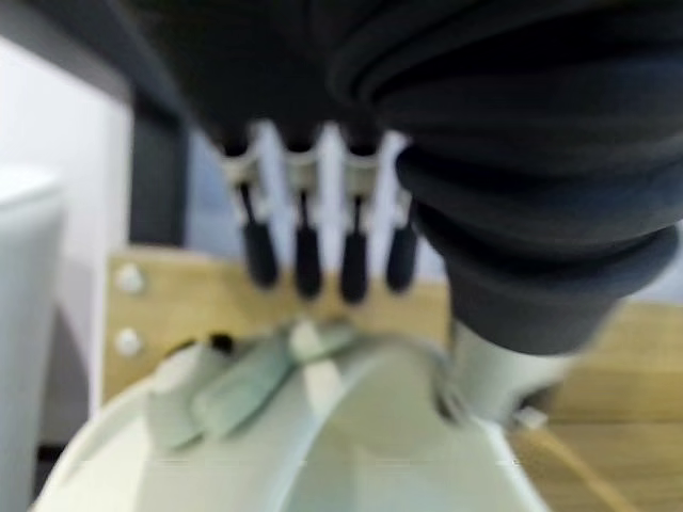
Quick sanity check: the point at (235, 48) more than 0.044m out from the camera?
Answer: Yes.
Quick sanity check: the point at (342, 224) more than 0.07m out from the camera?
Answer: Yes.
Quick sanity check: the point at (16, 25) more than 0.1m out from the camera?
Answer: Yes.
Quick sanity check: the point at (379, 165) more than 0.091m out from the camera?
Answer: Yes.
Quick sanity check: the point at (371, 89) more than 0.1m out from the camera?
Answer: No.
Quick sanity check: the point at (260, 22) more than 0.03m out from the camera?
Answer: Yes.
